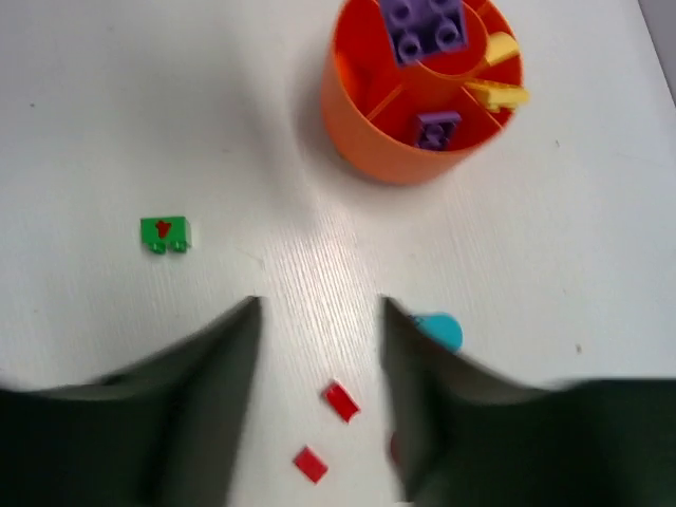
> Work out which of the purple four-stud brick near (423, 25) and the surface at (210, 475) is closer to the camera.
the surface at (210, 475)
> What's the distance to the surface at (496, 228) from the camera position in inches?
15.7 inches
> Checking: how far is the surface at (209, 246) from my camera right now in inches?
13.4 inches
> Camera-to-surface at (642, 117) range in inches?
17.9 inches
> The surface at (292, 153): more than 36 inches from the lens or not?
no
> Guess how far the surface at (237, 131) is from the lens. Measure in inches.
14.2 inches
